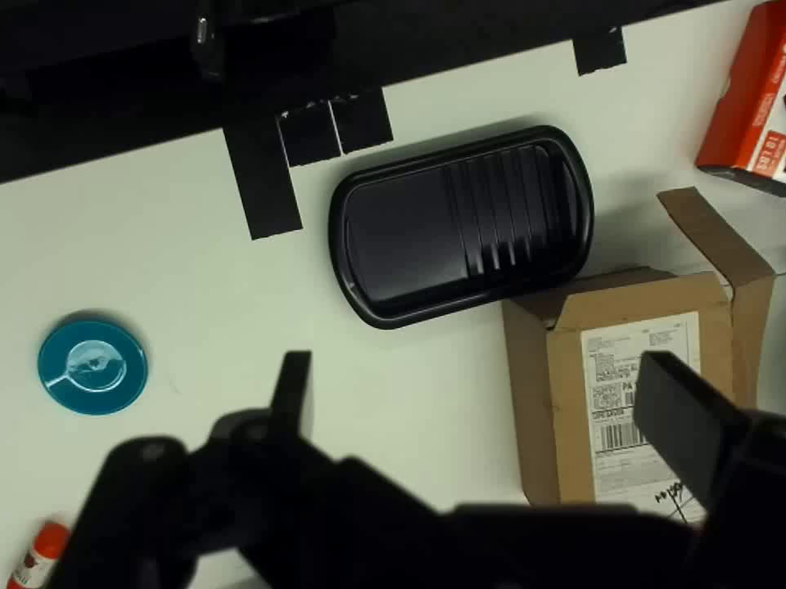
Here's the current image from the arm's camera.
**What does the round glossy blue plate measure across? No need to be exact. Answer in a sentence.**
The width across the round glossy blue plate works out to 10 cm.

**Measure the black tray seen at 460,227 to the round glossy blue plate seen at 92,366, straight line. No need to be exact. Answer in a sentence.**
The straight-line distance between the black tray seen at 460,227 and the round glossy blue plate seen at 92,366 is 38 cm.

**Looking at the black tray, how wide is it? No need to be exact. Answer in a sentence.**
The black tray measures 15 cm across.

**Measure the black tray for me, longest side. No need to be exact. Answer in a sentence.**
The true length of the black tray, not its pixel size, is 26 cm.

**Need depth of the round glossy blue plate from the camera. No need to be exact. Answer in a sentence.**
The round glossy blue plate appears at a camera distance of 58 cm.

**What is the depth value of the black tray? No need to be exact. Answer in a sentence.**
The range from the camera to the black tray is 58 cm.

